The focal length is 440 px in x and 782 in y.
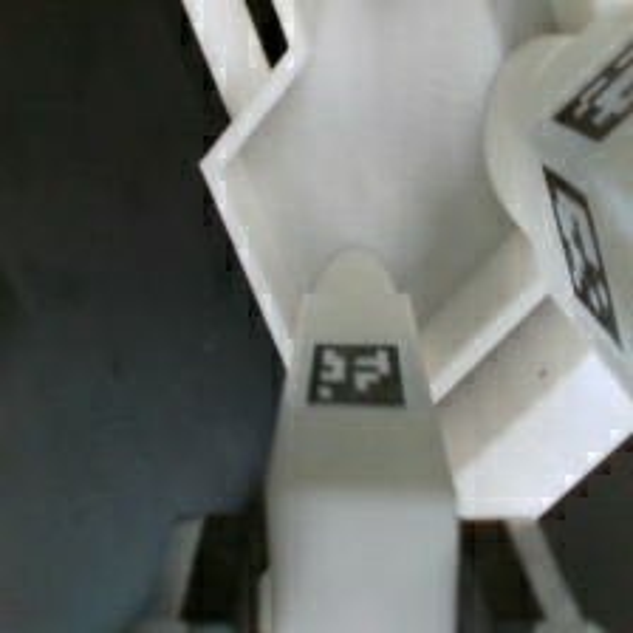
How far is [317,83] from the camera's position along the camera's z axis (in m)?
0.142

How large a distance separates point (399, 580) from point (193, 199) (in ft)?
0.365

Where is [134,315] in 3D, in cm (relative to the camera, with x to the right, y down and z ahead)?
(-6.8, 0.1, 16.3)

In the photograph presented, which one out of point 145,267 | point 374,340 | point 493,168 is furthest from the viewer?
point 145,267

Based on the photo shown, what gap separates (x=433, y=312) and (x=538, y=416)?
3.8cm

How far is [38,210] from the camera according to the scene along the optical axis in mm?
158

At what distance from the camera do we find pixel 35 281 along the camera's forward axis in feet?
0.534

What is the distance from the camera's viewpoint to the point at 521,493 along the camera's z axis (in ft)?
0.444

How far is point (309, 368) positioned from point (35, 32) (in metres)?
0.122

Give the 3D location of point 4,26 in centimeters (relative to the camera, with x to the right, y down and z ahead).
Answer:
(-10.4, -5.3, 14.6)

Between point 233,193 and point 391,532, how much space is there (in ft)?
0.260

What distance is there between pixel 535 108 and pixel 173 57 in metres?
0.108

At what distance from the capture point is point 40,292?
163 mm

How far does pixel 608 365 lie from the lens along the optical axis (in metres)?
0.093

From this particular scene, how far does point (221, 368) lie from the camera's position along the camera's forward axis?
0.543 ft

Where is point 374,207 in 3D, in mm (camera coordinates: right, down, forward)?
(18, -19, 148)

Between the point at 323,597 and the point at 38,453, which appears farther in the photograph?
the point at 38,453

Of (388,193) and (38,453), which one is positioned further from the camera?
(38,453)

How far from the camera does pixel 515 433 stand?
133 millimetres

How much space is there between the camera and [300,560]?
0.069m

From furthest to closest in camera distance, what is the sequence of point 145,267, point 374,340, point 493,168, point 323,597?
1. point 145,267
2. point 493,168
3. point 374,340
4. point 323,597

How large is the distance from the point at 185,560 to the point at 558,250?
0.089 metres

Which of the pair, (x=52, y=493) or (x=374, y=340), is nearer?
(x=374, y=340)
